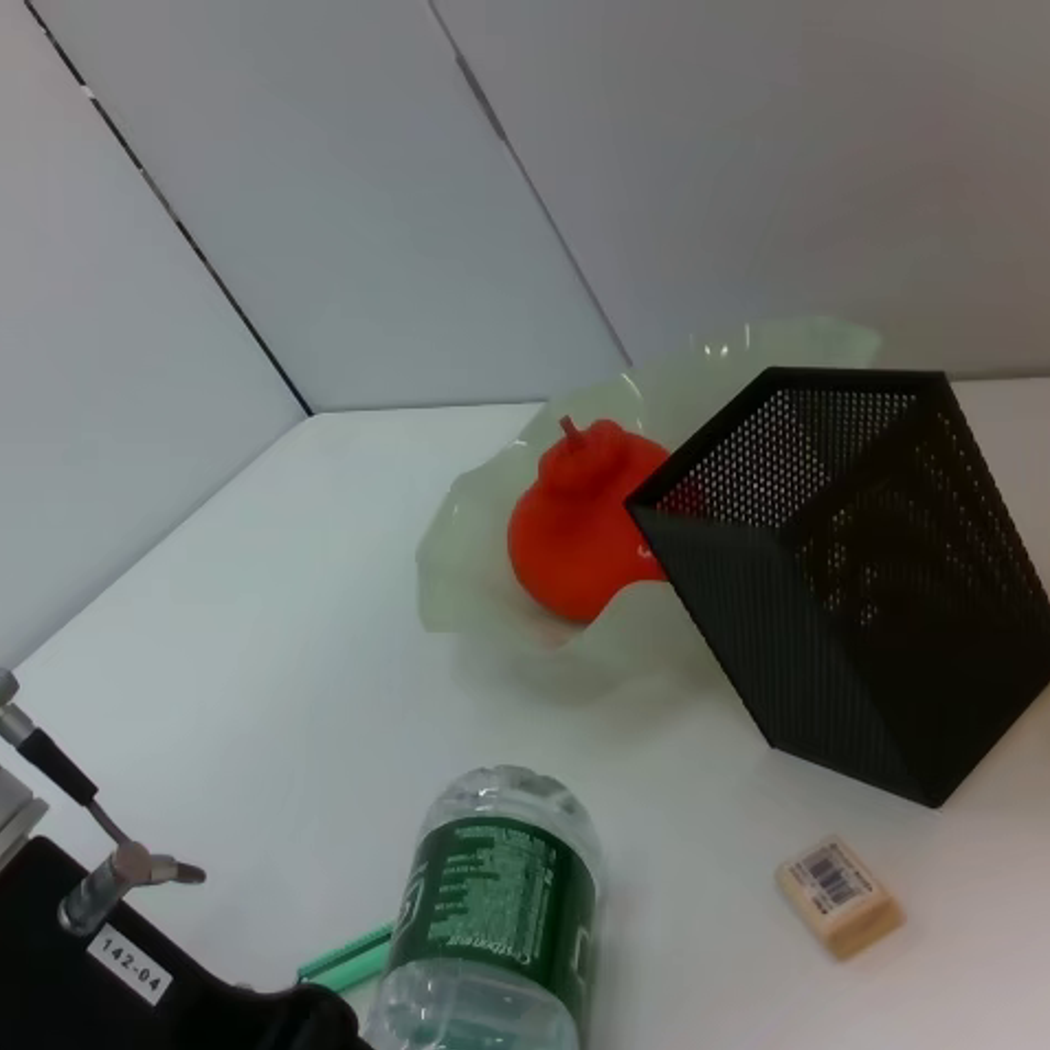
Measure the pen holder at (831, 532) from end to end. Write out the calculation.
True size ~ 13.4 cm
Edge pixels: (750, 386), (979, 760)
Size in the image = sqrt((979 - 750)**2 + (760 - 386)**2) = 439 px
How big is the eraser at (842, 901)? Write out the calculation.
True size ~ 3.1 cm
Edge pixels: (803, 853), (873, 940)
Size in the image = sqrt((873 - 803)**2 + (940 - 853)**2) = 112 px
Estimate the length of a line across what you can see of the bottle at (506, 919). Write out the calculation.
True size ~ 5.8 cm
Edge pixels: (403, 902), (593, 934)
Size in the image = sqrt((593 - 403)**2 + (934 - 902)**2) = 193 px
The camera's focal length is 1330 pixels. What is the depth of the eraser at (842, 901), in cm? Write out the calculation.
Depth = focal length * true size / size in the image = 1330 * 3.1 / 112 = 36.8 cm
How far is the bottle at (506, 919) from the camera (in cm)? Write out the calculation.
Depth = focal length * true size / size in the image = 1330 * 5.8 / 193 = 40.0 cm
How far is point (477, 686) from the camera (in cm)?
59.7
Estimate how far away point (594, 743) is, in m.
0.515
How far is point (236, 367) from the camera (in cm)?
105.9
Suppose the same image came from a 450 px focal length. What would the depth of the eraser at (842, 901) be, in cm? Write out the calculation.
Depth = focal length * true size / size in the image = 450 * 3.1 / 112 = 12.5 cm
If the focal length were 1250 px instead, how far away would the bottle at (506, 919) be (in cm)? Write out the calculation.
Depth = focal length * true size / size in the image = 1250 * 5.8 / 193 = 37.6 cm
